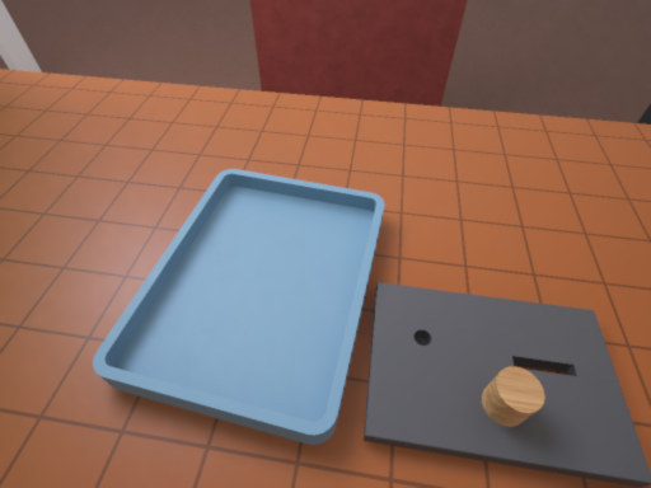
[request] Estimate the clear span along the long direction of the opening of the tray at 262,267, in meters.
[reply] 0.199
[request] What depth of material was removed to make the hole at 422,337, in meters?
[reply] 0.011
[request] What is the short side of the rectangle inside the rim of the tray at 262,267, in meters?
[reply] 0.148
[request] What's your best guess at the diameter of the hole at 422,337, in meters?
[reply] 0.012
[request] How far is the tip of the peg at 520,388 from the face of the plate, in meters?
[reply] 0.027
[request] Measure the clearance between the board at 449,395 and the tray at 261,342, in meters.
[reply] 0.007
